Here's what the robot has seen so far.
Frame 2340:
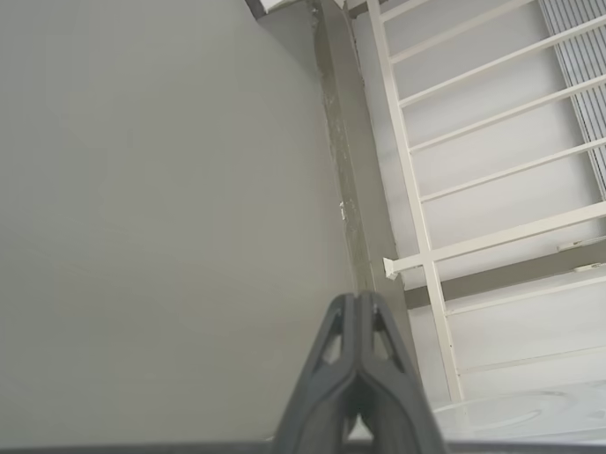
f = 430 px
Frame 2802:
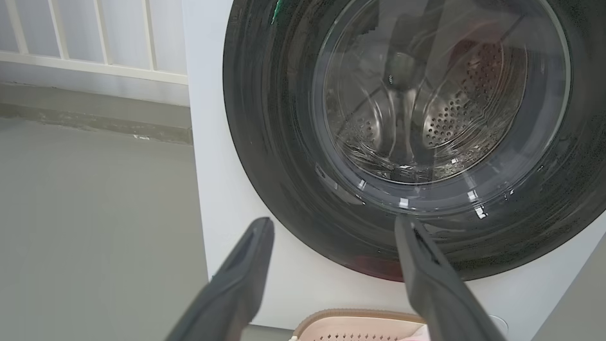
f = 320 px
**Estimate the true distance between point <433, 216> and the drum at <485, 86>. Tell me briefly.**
Best guess: 172 mm.

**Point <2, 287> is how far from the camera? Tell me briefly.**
621 mm.

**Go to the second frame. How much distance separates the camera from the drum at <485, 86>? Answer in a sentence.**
That's 340 mm.

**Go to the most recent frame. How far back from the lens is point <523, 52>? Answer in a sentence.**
It's 308 mm away.

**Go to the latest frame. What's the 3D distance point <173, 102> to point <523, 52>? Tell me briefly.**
1084 mm or so.

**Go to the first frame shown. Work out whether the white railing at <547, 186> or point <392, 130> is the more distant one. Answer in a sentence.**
Point <392, 130> is the more distant one.

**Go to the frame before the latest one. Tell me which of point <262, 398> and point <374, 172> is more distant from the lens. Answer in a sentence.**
Point <374, 172> is farther.

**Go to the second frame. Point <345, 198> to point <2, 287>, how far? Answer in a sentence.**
It comes to 671 mm.

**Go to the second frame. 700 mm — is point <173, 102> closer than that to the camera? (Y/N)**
N

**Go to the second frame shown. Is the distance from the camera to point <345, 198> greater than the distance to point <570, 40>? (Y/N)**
Y

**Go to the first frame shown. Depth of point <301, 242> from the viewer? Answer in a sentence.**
I'd say 1073 mm.

